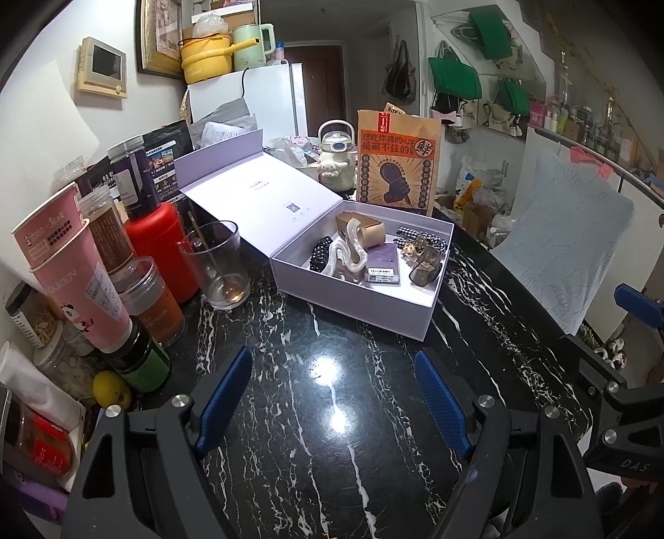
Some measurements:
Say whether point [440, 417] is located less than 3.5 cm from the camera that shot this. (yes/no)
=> no
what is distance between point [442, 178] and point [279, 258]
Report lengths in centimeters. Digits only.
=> 217.4
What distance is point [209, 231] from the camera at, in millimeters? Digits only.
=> 344
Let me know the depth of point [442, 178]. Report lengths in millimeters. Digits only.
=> 2017
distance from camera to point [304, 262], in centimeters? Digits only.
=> 42.3
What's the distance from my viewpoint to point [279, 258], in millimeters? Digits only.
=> 360
